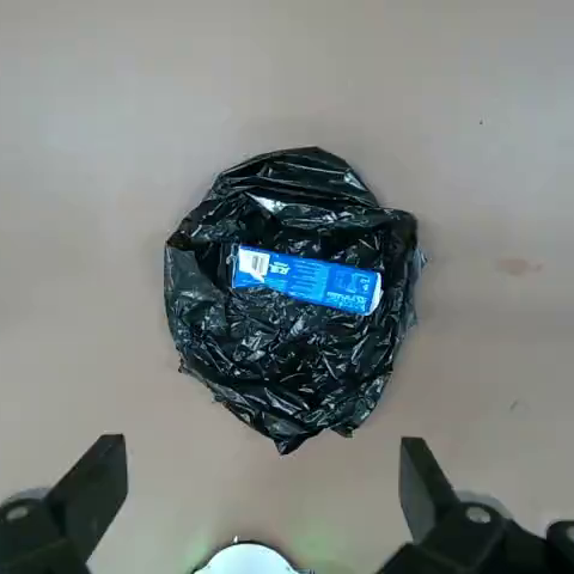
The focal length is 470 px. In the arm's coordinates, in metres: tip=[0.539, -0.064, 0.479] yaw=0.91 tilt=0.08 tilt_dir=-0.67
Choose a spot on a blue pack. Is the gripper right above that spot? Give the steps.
Blue pack: pixel (344, 287)
Where the gripper would land: (289, 264)
Gap right in the image ≈ 0.068 m
Gap up in the image ≈ -0.029 m
Image right, in the arm's axes = (cos(yaw), sin(yaw)) = (cos(0.91), sin(0.91)) = (0.614, 0.790)
Image up, in the arm's axes = (-sin(yaw), cos(yaw)) = (-0.790, 0.614)
Move = gap right × image right + gap up × image up = 0.068 × (0.614, 0.790) + (-0.029) × (-0.790, 0.614) = (0.065, 0.036) m
Target = tip + move = (0.539, -0.064) + (0.065, 0.036) = (0.604, -0.028) m
Length of the move = √(0.065² + 0.036²) = 0.074 m
Lined up (within 0.02 m)? 0.074 ≥ 0.02, so no
